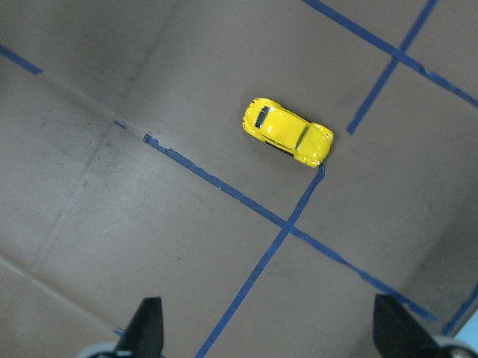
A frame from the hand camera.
> How far away along the pointing direction is the yellow beetle car at [272, 124] from the gripper fingertips?
[A] 0.235 m
[B] 0.364 m
[A]
> Which way, and how far, should the hand shift sideways to be centered on the yellow beetle car at [272, 124]?
[A] 0.023 m right
[B] 0.023 m left
[A]
> Report the yellow beetle car at [272, 124]'s offset above or below the gripper's aim line in the gripper's own frame.
[A] 0.097 m down
[B] 0.097 m up
[B]
